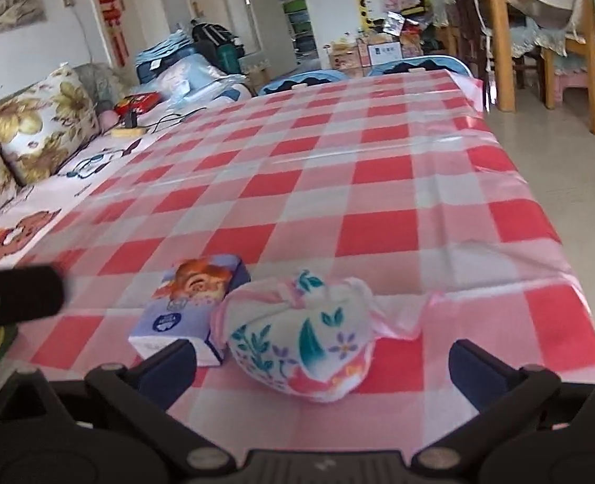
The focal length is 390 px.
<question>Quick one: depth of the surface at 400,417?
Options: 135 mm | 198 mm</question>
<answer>135 mm</answer>
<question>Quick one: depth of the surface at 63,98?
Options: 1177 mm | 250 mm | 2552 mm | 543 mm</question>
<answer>1177 mm</answer>
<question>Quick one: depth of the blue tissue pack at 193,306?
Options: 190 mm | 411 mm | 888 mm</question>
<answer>190 mm</answer>
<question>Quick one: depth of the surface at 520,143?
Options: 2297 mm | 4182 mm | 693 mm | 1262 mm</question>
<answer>1262 mm</answer>
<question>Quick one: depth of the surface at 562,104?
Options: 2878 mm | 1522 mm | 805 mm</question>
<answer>1522 mm</answer>
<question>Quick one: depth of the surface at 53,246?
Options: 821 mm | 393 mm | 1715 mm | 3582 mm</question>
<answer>393 mm</answer>
